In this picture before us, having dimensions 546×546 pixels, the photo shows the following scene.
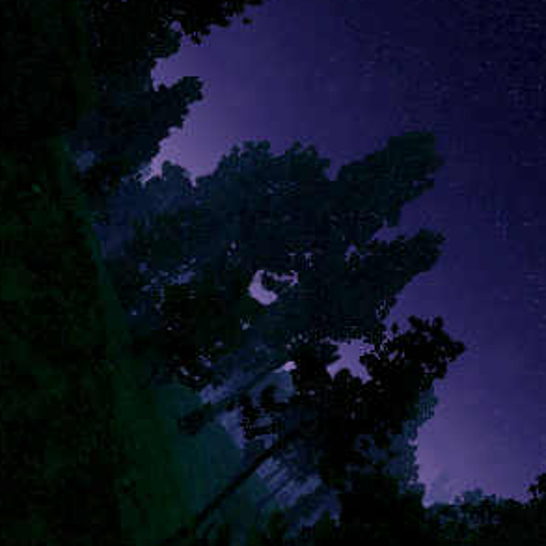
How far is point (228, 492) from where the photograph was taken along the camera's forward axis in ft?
132

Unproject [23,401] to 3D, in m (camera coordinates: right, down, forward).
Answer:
(-5.27, 2.62, 13.13)

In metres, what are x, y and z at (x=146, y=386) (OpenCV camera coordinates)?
(-11.40, 9.80, 55.40)

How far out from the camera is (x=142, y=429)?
1869 inches

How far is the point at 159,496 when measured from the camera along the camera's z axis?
150 ft

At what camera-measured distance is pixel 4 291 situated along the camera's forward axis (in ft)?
43.2

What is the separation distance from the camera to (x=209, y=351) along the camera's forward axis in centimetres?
7608

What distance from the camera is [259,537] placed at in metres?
9.99

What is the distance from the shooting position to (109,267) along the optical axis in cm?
7252

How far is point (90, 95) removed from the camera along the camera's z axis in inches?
622

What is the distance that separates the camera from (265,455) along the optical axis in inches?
1626
